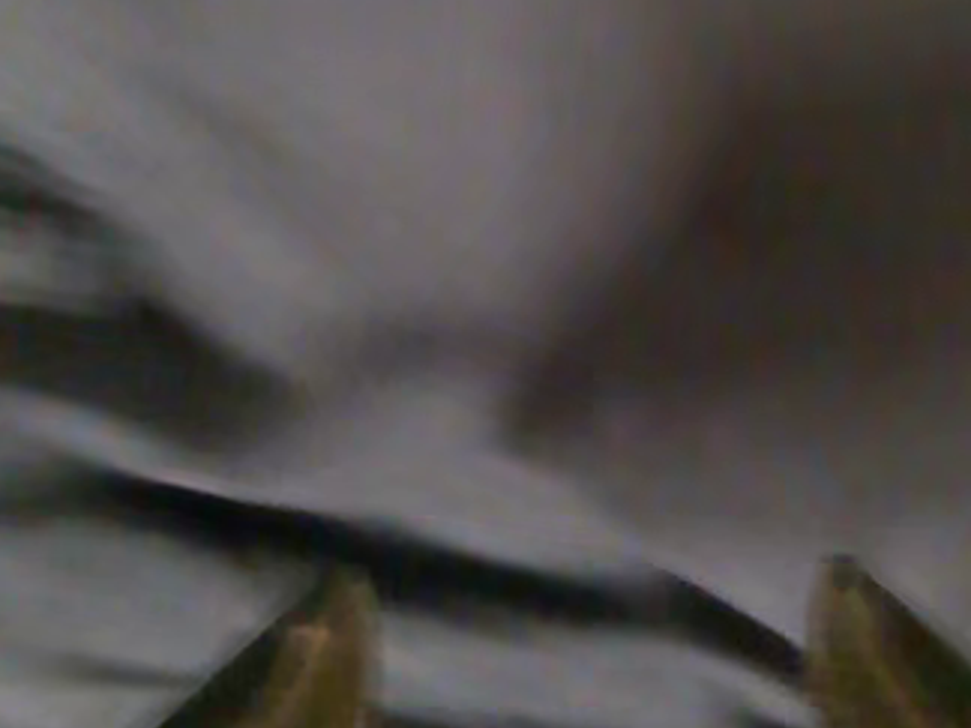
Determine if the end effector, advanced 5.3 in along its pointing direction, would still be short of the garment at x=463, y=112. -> no
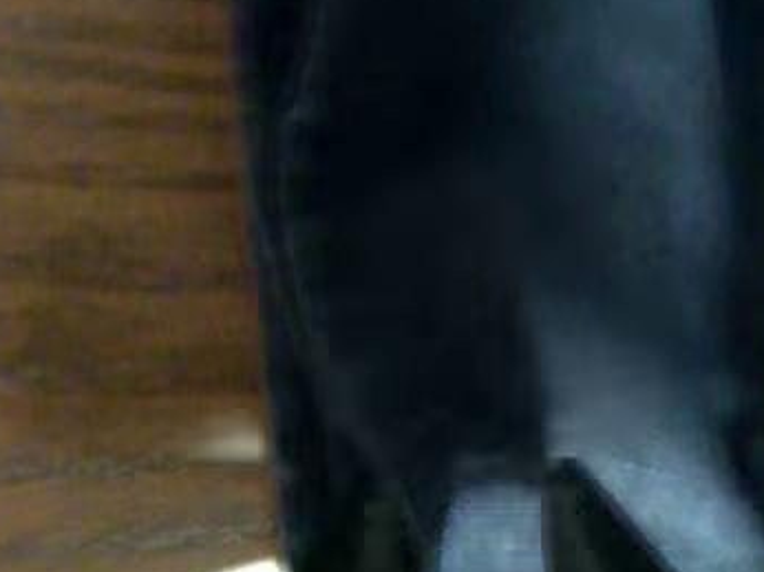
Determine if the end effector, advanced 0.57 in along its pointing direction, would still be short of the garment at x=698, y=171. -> yes
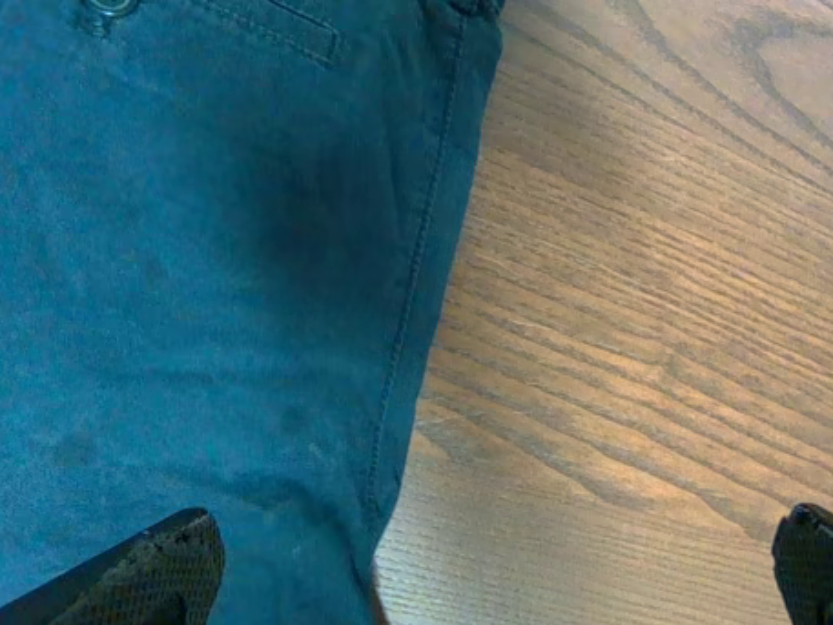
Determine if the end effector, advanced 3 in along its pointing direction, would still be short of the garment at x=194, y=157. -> yes
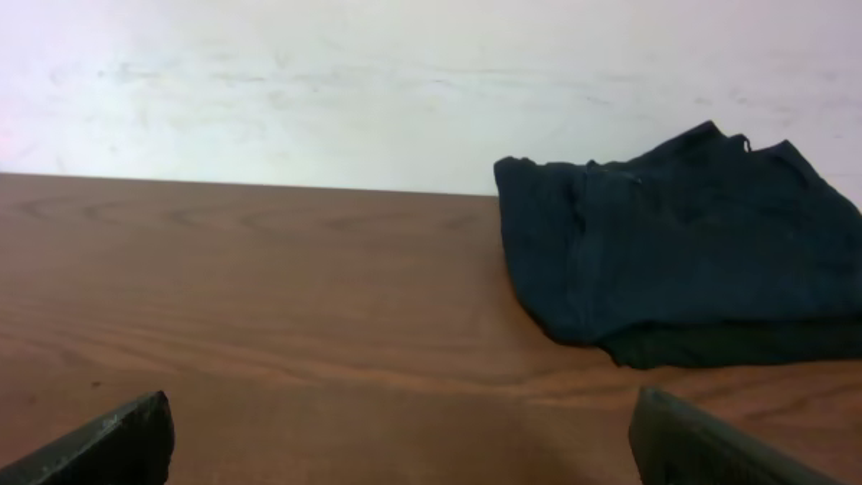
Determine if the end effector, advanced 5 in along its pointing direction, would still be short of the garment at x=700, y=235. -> yes
